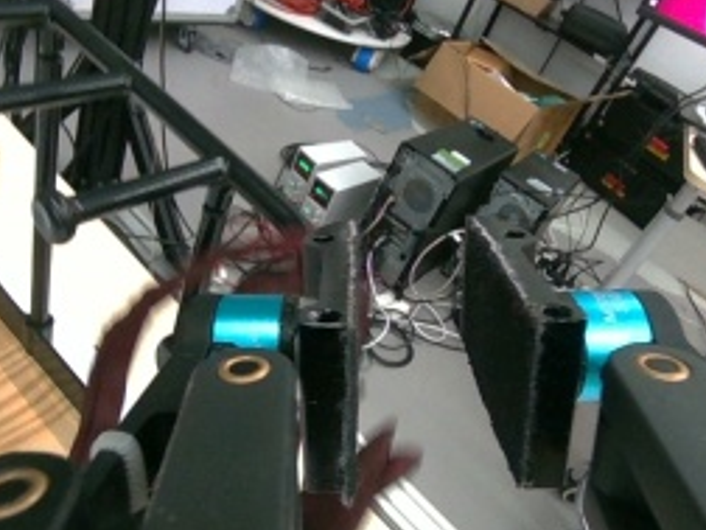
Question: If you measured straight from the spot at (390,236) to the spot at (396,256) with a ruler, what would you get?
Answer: Measured point to point, the spot at (390,236) and the spot at (396,256) are 0.05 m apart.

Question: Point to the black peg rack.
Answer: (46,93)

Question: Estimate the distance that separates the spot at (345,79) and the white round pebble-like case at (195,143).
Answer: I don't see any white round pebble-like case in this image.

